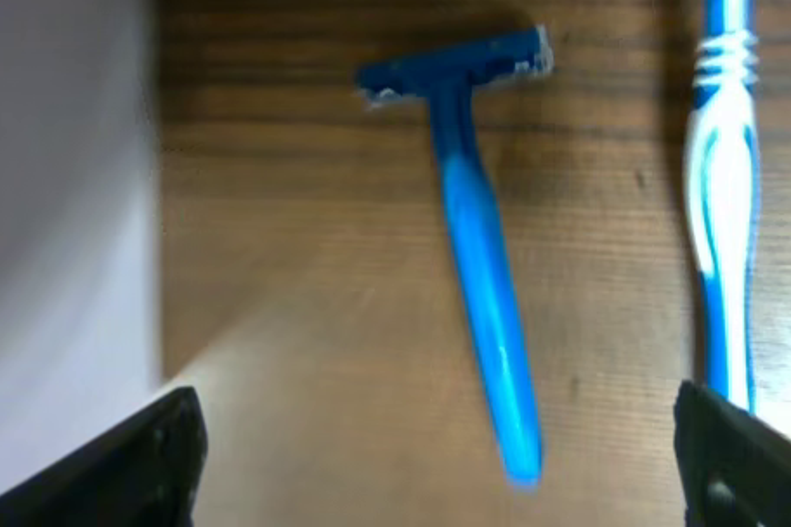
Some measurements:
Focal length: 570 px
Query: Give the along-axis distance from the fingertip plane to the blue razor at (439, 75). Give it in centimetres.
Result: Approx. 5.3 centimetres
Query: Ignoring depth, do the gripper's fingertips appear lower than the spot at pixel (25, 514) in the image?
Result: No
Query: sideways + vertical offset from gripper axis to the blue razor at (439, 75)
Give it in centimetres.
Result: 0.3 centimetres right, 4.7 centimetres up
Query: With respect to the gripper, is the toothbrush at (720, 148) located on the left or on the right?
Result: Right
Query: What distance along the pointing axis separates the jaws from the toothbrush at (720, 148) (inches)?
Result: Approx. 1.4 inches
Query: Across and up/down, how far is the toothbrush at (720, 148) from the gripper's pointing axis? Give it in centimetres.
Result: 5.8 centimetres right, 3.7 centimetres up
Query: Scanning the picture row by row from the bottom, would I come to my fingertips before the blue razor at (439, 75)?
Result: Yes
